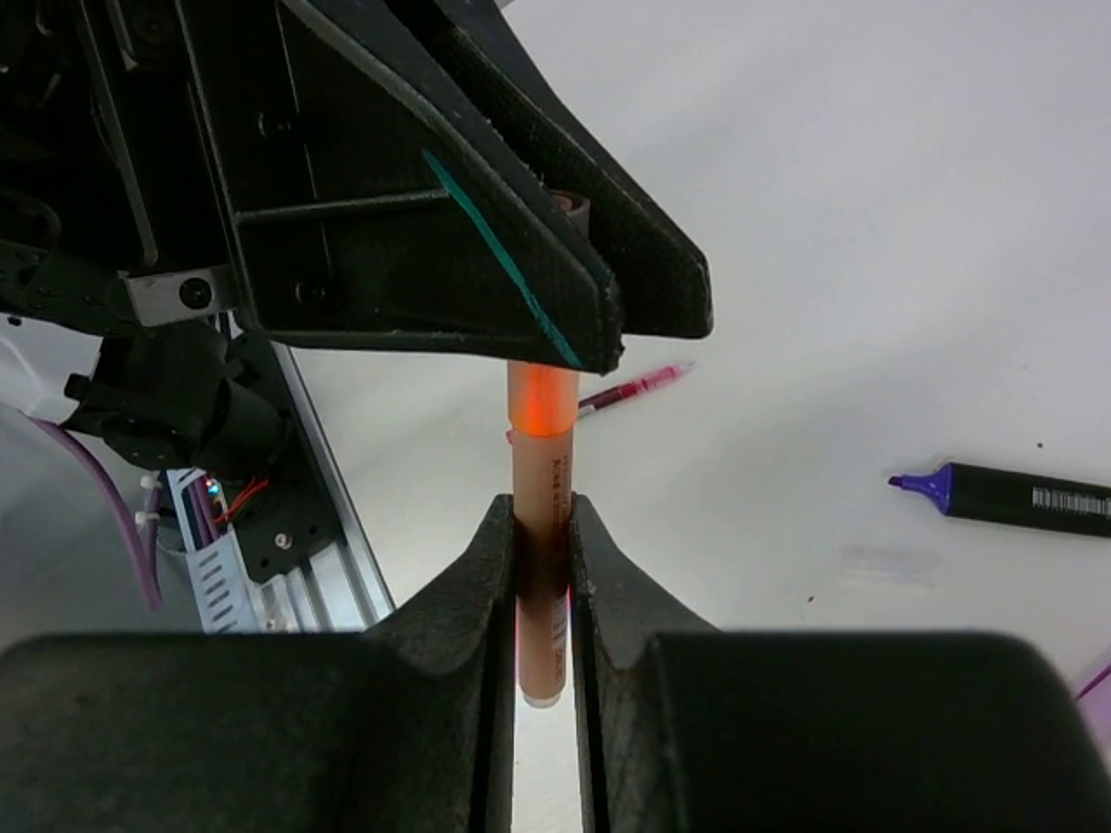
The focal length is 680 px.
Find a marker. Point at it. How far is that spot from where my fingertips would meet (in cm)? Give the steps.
Where the fingertips would meet: pixel (543, 513), depth: about 14.9 cm
Marker: pixel (974, 493), depth: about 32.3 cm
Ahead = object depth - fingertip depth = 32.3 - 14.9 = 17.4 cm
Right of the fingertips: about 20.4 cm
Down from the fingertips: about 1.5 cm
Distance = sqrt(ahead^2 + right^2 + down^2) = sqrt(17.4^2 + 20.4^2 + 1.5^2) = 26.9 cm
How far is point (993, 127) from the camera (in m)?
0.41
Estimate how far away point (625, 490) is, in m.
0.40
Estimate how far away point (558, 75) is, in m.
0.54
